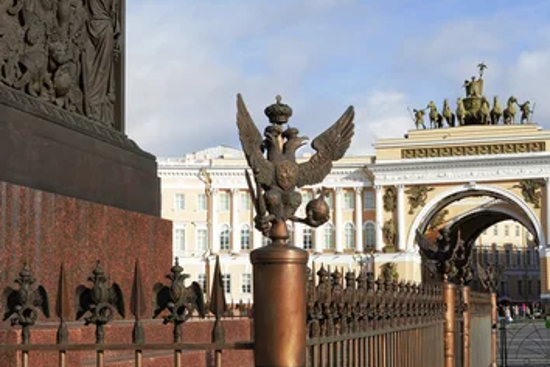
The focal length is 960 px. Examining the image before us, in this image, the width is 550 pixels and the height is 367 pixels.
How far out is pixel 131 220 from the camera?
783 centimetres

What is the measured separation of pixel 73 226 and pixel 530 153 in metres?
57.3

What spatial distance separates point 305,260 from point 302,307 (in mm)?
135

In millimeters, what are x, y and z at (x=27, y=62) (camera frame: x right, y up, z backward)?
(-1843, 894, -7166)

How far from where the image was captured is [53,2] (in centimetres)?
770

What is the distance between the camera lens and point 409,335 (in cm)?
524

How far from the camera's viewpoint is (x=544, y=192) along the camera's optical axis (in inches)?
2419

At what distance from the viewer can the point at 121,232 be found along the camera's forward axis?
765 cm

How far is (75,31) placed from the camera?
812 centimetres

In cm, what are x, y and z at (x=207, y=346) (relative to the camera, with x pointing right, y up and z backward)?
(-19, -45, -265)

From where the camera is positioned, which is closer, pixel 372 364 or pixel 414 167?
pixel 372 364

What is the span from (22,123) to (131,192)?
5.96 feet

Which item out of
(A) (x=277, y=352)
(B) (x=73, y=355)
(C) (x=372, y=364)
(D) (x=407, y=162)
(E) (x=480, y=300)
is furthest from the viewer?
(D) (x=407, y=162)

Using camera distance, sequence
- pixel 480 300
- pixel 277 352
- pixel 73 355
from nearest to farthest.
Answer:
1. pixel 277 352
2. pixel 73 355
3. pixel 480 300

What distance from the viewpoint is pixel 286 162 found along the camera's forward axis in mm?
3016

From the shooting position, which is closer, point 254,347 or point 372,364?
point 254,347

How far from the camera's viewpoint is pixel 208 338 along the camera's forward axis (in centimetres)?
795

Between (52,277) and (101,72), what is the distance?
2600 mm

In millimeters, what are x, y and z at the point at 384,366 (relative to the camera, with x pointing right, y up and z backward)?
(508, -847, -4402)

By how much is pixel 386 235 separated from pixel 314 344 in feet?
203

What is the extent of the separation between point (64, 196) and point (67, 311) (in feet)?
13.8

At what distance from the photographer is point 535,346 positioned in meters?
25.7

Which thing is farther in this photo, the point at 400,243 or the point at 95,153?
the point at 400,243
